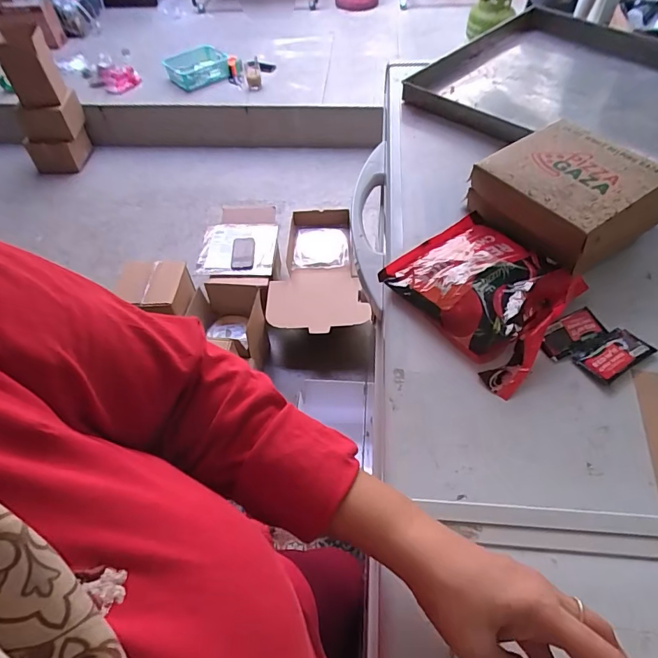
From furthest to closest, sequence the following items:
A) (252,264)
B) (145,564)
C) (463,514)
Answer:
(252,264)
(463,514)
(145,564)

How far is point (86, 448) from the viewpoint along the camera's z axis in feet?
0.621

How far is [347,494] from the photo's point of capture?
0.946ft

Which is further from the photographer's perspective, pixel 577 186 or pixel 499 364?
pixel 577 186

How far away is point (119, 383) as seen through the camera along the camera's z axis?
0.250m

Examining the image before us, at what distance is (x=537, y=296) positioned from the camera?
17.42 inches

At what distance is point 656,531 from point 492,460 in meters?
0.121

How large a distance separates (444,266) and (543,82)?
532mm

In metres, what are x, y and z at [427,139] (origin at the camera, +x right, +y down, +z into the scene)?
(0.149, -0.286, 0.670)

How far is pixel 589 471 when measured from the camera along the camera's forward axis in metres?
0.360

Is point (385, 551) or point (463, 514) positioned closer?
point (385, 551)

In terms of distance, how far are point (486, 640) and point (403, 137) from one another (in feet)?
2.119

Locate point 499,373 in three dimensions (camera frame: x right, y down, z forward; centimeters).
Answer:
(15.8, 4.1, 41.1)

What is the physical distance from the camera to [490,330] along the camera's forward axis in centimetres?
41.5

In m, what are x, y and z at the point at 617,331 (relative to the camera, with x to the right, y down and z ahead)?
(0.283, 0.002, 0.437)

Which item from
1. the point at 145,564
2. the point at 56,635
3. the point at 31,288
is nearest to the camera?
the point at 56,635

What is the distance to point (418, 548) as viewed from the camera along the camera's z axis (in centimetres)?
26.6

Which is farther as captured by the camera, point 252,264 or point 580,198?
point 252,264

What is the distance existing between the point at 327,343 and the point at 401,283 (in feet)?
3.249

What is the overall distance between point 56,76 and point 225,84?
32.96 inches

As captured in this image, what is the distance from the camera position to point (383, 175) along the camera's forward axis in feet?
2.210

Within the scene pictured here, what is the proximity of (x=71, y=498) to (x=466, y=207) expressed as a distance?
0.527 m

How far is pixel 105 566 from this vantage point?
0.541ft
